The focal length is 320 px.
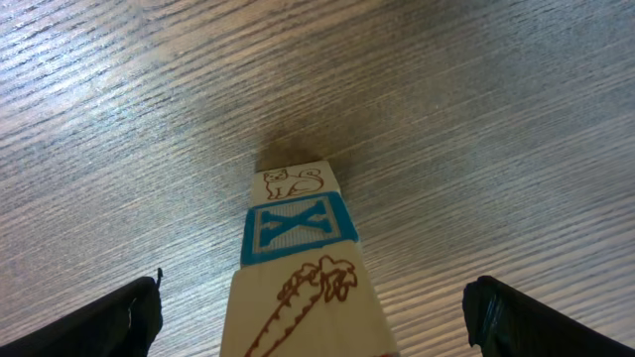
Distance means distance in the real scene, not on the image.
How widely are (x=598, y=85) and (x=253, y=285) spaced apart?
16.2cm

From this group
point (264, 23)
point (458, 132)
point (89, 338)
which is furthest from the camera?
point (458, 132)

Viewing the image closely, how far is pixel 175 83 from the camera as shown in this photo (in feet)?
0.377

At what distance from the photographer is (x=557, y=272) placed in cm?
17.6

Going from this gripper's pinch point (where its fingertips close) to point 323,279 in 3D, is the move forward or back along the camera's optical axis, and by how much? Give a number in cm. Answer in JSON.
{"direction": "back", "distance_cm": 2.8}

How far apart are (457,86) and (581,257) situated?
0.128m

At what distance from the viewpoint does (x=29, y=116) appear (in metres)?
0.113

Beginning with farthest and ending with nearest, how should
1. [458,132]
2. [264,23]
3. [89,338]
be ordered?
1. [458,132]
2. [264,23]
3. [89,338]

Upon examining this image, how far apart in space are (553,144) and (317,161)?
0.352ft

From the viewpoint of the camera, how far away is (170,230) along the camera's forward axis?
13.7 cm

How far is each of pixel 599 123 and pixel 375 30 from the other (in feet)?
0.370

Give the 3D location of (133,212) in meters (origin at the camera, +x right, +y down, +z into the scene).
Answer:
(-0.076, 0.014, 0.132)

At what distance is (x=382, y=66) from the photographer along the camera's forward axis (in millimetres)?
122

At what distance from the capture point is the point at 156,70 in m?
0.113

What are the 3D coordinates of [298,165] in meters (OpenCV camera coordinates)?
(-0.008, -0.006, 0.132)

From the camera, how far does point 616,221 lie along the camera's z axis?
0.167 m

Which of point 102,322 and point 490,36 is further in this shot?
point 490,36

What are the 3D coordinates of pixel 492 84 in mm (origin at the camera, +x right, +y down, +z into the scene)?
(71, -38, 130)

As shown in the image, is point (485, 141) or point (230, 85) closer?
point (230, 85)

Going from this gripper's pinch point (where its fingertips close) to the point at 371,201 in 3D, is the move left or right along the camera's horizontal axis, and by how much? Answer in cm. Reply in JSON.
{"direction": "right", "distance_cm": 2.5}

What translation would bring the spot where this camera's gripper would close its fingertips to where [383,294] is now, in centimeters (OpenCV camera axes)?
(3.5, 2.6, 7.1)

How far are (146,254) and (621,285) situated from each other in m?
0.259

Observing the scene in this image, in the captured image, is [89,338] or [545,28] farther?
[545,28]

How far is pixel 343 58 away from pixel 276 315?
0.093m

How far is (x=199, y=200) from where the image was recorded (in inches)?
5.26

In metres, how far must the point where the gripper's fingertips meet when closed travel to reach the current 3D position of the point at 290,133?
0.062

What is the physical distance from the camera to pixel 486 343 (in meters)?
0.088
